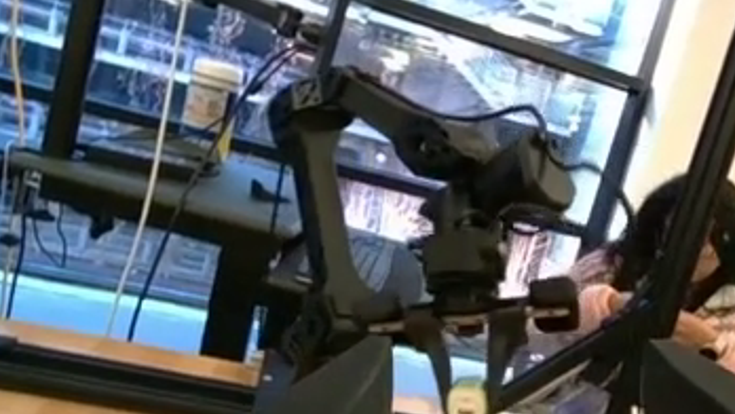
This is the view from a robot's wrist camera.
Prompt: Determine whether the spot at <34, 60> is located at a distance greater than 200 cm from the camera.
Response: Yes

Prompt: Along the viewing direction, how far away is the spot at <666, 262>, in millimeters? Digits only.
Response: 762

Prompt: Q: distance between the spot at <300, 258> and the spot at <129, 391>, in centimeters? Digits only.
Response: 48

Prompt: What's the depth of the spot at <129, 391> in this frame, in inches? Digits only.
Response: 30

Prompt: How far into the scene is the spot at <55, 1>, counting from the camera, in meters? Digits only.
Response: 3.40

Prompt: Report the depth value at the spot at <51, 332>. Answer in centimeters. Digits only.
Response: 85

